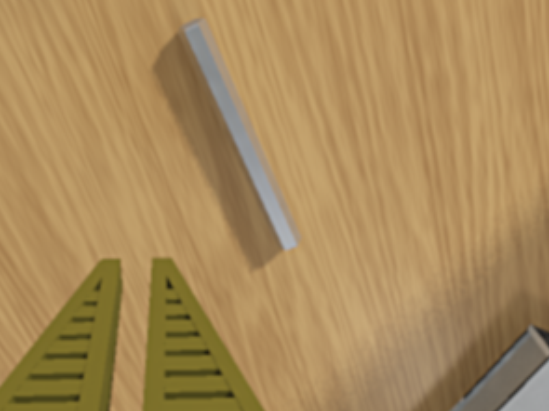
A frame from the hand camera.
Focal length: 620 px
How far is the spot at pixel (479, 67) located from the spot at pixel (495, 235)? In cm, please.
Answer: Around 5.2 cm.
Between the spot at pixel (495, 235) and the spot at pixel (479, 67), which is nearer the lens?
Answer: The spot at pixel (479, 67) is nearer.
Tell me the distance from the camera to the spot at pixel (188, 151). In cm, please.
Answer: Close to 16.3 cm.
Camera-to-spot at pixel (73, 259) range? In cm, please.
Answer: Around 17.5 cm.
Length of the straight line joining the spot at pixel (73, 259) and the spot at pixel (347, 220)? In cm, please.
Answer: roughly 8.0 cm
